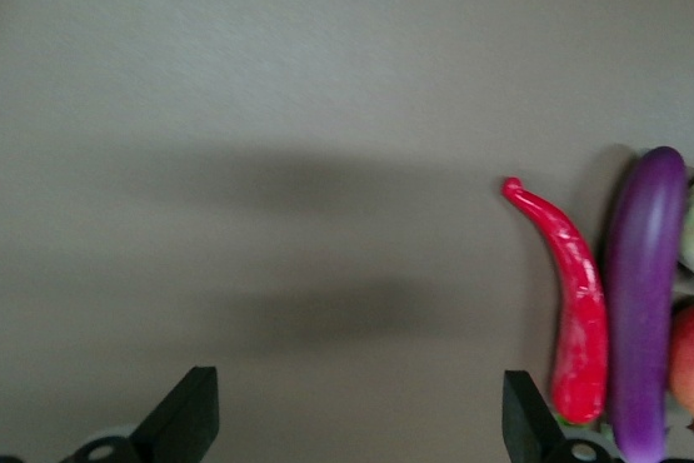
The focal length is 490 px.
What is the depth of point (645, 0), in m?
0.285
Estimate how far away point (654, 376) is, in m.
0.293
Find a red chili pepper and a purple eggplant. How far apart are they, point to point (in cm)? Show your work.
Red chili pepper: pixel (582, 349), depth ≈ 28.9 cm
Purple eggplant: pixel (643, 240), depth ≈ 27.6 cm
Gap across the image ≈ 7.3 cm
Depth gap = 28.9 − 27.6 = 1.3 cm
Straight-line distance = √(gap across the image² + depth gap²) = √(7.3² + 1.3²) = 7.4 cm
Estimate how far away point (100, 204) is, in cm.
24.8
